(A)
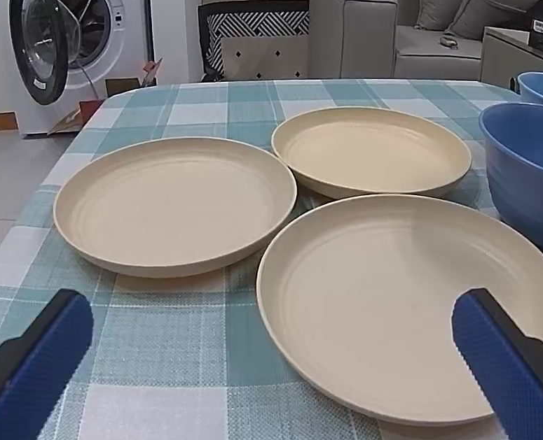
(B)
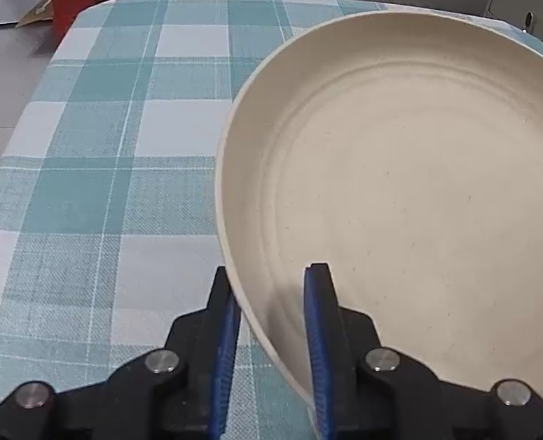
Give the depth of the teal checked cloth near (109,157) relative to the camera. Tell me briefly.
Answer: Roughly 0.307 metres from the viewpoint.
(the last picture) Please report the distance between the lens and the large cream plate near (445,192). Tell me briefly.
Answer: Approximately 0.159 metres.
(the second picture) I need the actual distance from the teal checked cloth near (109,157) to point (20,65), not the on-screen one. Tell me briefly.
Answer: Estimated: 1.165 metres.
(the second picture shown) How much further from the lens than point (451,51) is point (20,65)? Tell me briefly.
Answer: 0.962 metres farther.
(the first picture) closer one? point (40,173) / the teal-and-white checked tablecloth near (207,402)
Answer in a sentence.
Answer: The teal-and-white checked tablecloth near (207,402) is nearer the lens.
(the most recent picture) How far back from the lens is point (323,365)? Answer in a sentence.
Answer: It's roughly 0.083 metres from the lens.
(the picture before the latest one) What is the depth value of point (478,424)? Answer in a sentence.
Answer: It's 0.188 metres away.
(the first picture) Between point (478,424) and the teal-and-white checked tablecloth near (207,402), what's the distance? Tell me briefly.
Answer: Roughly 0.141 metres.
